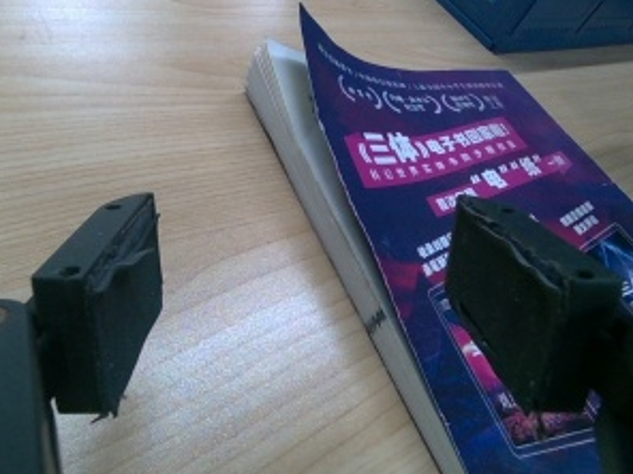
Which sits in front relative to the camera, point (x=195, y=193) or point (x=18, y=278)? point (x=18, y=278)
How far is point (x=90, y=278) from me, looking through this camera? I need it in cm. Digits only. 7.0
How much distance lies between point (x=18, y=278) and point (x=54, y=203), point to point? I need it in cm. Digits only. 3.0
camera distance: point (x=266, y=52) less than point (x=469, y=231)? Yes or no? no
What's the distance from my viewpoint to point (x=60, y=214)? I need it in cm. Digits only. 15.0
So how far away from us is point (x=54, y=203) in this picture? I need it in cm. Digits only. 15.1
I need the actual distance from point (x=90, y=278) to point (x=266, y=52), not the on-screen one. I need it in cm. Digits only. 15.5
